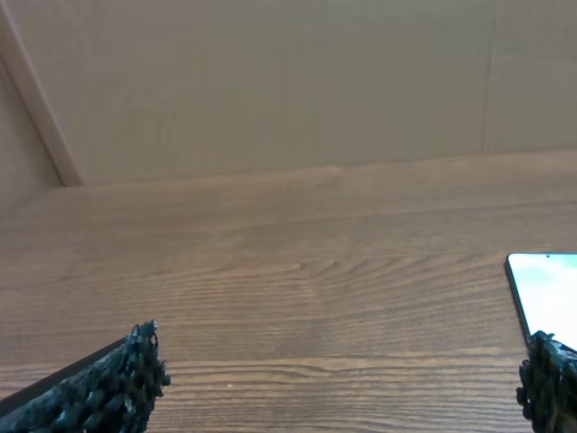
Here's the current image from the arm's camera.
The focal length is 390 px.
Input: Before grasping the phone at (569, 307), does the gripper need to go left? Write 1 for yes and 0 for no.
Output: 0
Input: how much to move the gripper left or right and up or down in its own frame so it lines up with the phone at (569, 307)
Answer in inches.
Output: Shift 6.8 in right and 4.9 in down.
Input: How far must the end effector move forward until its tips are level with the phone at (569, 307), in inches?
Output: Around 6.7 in to go.
